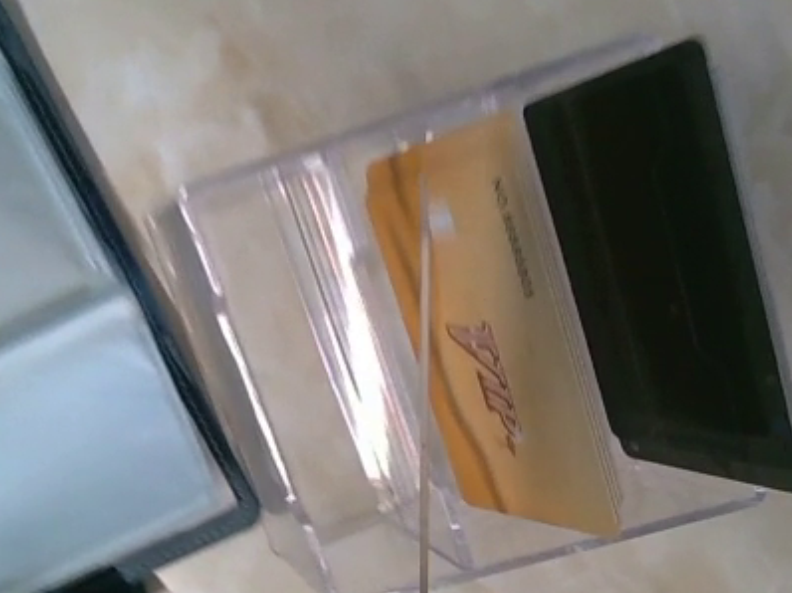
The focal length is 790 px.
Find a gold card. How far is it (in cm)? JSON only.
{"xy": [528, 452], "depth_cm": 18.1}
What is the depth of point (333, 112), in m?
0.206
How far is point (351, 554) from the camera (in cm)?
22.9
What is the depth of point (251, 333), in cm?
21.4
